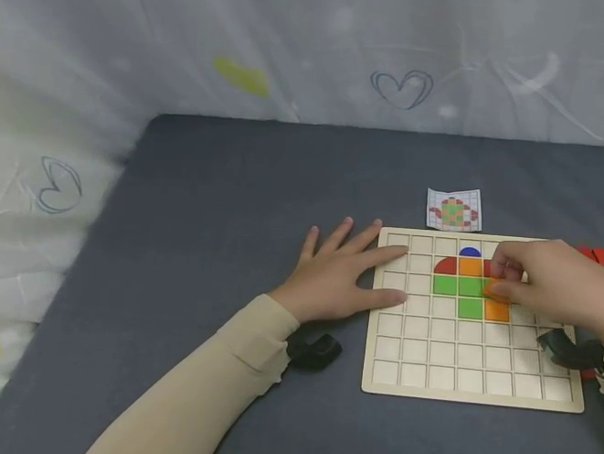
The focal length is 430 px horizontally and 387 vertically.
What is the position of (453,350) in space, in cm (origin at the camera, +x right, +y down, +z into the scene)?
(16.2, 14.7, 43.6)

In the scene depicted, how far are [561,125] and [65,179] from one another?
24.81 inches

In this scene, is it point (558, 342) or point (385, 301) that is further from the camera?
point (385, 301)

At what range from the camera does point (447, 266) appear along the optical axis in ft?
1.608

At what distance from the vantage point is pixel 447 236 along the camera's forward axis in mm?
515

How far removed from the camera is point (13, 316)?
50.9 cm

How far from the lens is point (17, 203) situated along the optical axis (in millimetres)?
490

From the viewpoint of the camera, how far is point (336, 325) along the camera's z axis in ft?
1.537

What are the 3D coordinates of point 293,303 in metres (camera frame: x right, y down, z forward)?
(-0.008, 0.083, 0.424)

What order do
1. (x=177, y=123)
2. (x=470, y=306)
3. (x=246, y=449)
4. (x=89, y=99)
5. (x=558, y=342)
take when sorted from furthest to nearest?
(x=177, y=123) > (x=89, y=99) > (x=470, y=306) > (x=246, y=449) > (x=558, y=342)

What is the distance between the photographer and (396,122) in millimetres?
622

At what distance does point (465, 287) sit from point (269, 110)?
1.290 ft

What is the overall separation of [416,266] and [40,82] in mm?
460

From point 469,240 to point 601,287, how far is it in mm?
186

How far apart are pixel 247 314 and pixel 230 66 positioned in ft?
1.188

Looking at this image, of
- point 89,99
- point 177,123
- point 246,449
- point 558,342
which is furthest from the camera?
point 177,123

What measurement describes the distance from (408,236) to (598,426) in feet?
0.979

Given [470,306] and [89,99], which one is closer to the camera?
[470,306]

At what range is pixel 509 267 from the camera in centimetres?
43.2

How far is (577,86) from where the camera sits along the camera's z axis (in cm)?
49.4

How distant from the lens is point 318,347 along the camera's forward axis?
1.418ft

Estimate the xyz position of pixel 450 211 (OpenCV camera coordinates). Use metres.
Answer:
(0.191, -0.023, 0.538)
